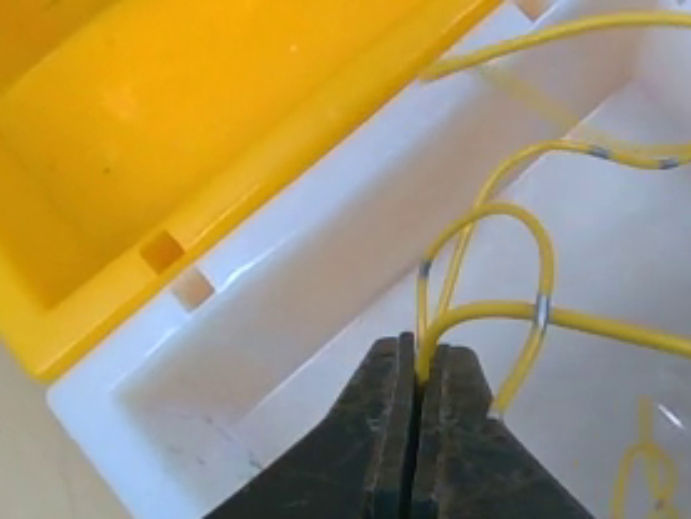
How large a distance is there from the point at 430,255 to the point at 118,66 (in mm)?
108

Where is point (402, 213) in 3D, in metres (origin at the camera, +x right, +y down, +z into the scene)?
(0.013, -0.011, 0.222)

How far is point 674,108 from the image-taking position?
0.26 m

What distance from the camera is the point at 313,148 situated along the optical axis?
7.67 inches

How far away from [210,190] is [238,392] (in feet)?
0.21

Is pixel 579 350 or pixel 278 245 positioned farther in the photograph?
pixel 579 350

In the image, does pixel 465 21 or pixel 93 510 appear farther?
pixel 93 510

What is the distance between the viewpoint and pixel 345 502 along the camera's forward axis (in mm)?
87

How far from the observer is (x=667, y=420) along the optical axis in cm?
24.3

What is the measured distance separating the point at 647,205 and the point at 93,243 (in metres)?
0.15

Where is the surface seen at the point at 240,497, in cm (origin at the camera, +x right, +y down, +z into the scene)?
(-0.9, 2.1, 9.0)

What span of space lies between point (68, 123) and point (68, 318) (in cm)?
11.0

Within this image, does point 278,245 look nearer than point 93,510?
Yes

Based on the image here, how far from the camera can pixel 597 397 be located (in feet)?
0.81

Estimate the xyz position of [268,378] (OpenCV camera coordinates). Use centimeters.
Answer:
(-1.9, 3.0, 24.9)

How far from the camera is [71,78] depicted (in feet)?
0.96

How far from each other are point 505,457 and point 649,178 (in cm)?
18.1

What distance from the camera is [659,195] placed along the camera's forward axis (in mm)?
257

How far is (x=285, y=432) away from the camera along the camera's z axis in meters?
0.26

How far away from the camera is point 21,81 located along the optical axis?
0.29 m

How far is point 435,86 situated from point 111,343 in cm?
8.0
